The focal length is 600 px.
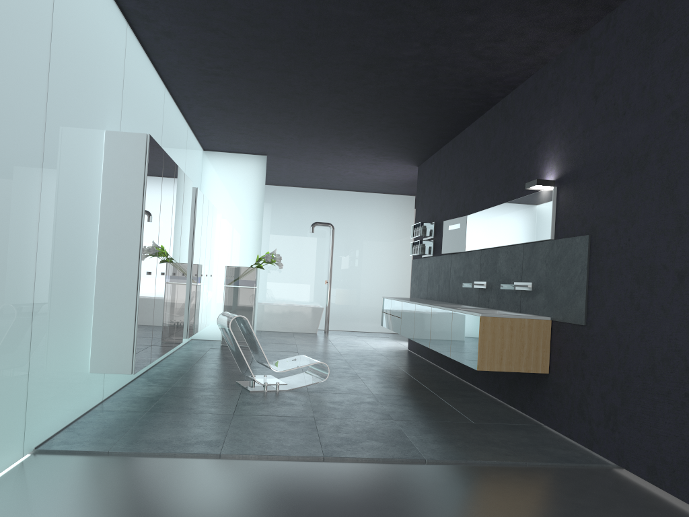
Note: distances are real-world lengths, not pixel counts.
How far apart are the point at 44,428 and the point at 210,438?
4.00ft

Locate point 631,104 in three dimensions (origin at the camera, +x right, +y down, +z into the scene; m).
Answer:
(2.30, -1.34, 4.78)

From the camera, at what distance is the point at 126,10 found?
571 centimetres

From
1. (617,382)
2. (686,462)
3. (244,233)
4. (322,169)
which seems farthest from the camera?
(322,169)

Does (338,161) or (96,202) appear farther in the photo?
(338,161)

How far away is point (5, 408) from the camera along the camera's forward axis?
148 inches

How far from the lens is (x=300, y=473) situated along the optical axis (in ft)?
13.5

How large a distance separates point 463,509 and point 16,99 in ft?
12.1

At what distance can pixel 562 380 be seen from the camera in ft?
18.6

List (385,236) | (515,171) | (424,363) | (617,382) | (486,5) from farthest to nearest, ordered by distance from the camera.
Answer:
(385,236), (424,363), (515,171), (486,5), (617,382)

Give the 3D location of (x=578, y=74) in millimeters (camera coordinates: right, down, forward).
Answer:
(2236, -1879, 5689)

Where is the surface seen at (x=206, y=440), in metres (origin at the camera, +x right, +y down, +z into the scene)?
(-1.09, 1.34, 4.72)

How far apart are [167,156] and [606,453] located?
16.6 feet

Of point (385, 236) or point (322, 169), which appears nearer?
point (322, 169)

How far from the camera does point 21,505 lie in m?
3.30

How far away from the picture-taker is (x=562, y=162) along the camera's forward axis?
5924mm

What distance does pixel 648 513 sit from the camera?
372 centimetres

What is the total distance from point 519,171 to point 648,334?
308 centimetres

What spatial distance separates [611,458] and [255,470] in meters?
2.83

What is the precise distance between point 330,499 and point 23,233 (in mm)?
2590

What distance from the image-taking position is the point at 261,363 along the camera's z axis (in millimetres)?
7206

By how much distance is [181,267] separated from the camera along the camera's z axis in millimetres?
7694
